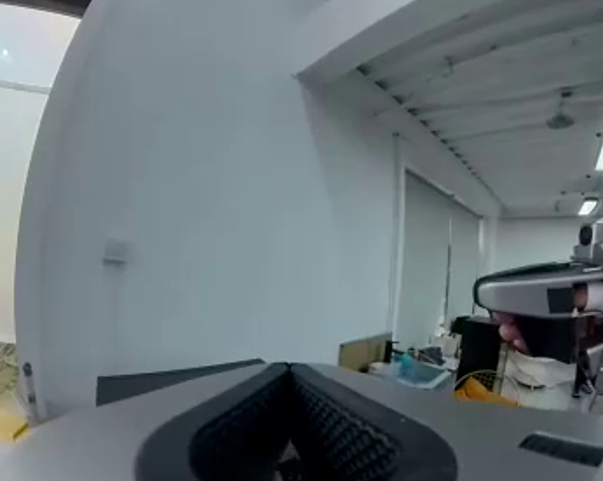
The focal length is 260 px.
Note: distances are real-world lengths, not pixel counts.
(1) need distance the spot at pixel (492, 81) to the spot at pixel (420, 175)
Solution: 1.14 metres
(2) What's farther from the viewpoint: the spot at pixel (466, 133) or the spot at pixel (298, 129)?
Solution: The spot at pixel (466, 133)
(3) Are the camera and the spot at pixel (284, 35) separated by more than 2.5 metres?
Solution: No
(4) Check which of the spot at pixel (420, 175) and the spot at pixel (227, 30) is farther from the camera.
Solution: The spot at pixel (420, 175)
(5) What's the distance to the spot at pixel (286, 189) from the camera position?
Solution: 1.38 metres
